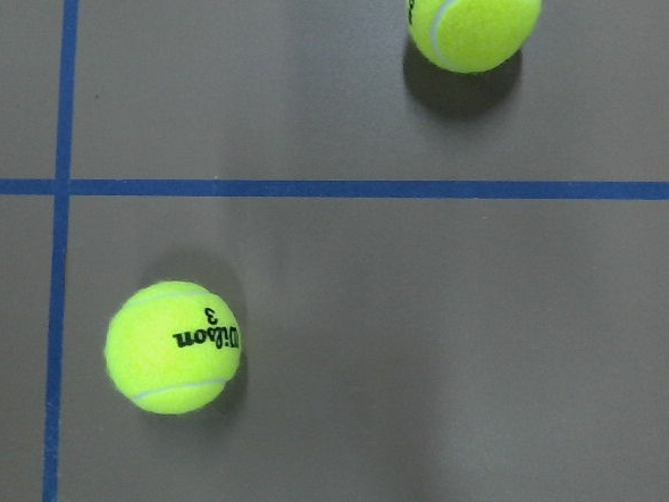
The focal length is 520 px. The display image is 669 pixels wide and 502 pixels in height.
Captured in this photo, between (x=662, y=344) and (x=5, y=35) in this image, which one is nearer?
(x=662, y=344)

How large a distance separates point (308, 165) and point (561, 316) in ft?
0.565

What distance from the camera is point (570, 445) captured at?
0.978 ft

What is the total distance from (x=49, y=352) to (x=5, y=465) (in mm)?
77

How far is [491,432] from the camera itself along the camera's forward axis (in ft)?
0.994

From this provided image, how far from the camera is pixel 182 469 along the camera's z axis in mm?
322

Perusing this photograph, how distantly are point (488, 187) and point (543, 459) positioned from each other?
15.9 cm

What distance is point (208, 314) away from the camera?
270 mm

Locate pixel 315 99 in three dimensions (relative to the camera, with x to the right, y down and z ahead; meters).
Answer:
(-0.012, -0.092, 0.317)

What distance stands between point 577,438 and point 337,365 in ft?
0.468

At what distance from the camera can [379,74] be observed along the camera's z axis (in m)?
0.313

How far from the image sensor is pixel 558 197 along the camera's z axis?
30.1cm

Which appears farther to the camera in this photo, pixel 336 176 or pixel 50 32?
pixel 50 32

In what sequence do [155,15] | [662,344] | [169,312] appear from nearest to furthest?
[169,312] < [662,344] < [155,15]

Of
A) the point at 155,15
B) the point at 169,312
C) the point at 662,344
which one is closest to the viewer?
the point at 169,312

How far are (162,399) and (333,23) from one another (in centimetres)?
23.5

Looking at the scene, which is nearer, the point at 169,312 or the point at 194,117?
the point at 169,312

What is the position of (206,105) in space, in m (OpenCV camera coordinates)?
(-0.079, -0.090, 0.324)

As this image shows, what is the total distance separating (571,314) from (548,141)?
101mm

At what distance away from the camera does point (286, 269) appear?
31.7 centimetres

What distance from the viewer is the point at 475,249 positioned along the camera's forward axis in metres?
0.305

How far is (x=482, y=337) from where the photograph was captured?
304 millimetres

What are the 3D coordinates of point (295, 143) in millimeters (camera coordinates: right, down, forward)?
(-23, -65, 318)
